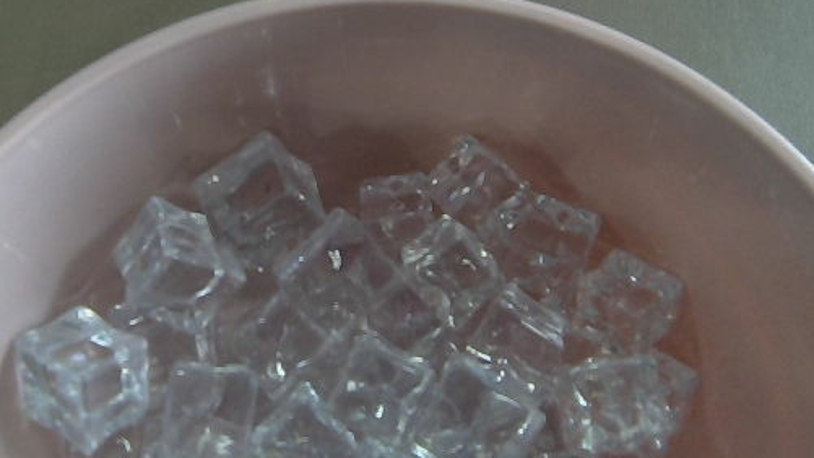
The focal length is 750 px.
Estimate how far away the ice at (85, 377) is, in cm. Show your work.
True span ≈ 3.3 cm
Edge pixels: (21, 336), (141, 414)
Apparent span = √((141 - 21)² + (414 - 336)²) = 143 px
Distance = focal length · true span / apparent span = 750 · 3.3 / 143 = 17.3 cm
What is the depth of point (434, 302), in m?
0.181
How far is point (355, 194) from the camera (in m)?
0.197
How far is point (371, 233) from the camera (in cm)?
18.7
